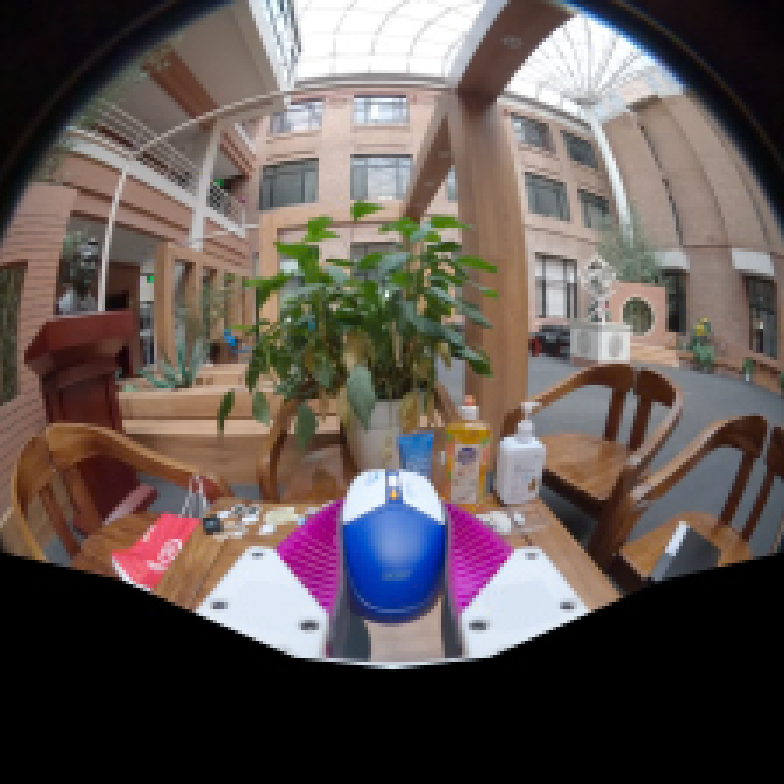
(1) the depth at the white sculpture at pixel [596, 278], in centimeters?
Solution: 476.8 cm.
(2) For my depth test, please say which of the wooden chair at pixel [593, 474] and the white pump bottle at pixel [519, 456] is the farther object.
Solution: The wooden chair.
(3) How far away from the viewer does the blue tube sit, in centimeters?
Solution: 51.1 cm.
